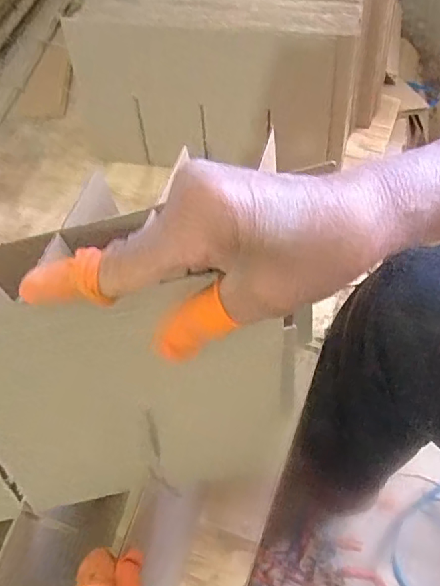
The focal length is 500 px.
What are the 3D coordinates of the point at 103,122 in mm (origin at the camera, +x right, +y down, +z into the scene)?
(-148, -221, 699)

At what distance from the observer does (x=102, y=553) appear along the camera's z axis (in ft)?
0.975

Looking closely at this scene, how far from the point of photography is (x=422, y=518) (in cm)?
73.7

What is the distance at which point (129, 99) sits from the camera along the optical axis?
65.3 centimetres

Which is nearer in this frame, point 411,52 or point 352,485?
point 352,485

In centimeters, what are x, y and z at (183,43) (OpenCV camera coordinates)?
(-3.7, -27.4, 58.4)

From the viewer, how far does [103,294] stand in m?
0.204

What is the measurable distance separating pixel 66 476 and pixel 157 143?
0.486 m

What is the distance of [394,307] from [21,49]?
762 millimetres

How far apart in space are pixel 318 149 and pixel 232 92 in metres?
0.134

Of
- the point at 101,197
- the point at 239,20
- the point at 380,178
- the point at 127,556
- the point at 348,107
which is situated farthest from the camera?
the point at 348,107

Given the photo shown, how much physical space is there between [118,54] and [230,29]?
13.8 cm

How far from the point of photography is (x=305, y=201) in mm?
195

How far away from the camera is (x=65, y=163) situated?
28.62 inches

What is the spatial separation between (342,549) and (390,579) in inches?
3.19

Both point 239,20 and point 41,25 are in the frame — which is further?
point 41,25

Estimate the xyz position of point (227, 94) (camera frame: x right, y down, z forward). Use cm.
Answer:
(1.2, -23.8, 62.9)

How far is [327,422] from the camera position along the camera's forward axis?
0.513 meters

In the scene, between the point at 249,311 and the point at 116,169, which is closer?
the point at 249,311

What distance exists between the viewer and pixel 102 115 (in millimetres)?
691

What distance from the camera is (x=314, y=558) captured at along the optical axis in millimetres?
734

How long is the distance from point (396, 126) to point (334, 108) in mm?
159

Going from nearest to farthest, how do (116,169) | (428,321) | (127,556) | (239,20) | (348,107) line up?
(127,556)
(428,321)
(239,20)
(348,107)
(116,169)
